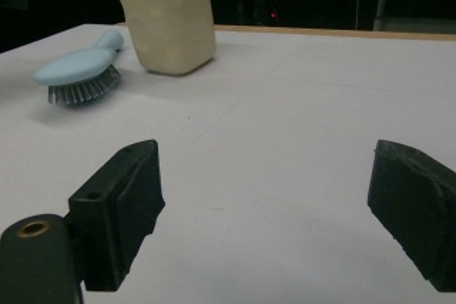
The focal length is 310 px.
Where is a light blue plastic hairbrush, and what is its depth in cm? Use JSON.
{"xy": [80, 76], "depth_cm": 29.9}
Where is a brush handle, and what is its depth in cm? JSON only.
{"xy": [111, 40], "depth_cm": 45.3}
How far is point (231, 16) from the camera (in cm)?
184.9
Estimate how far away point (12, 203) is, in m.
0.212
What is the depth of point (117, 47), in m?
0.464
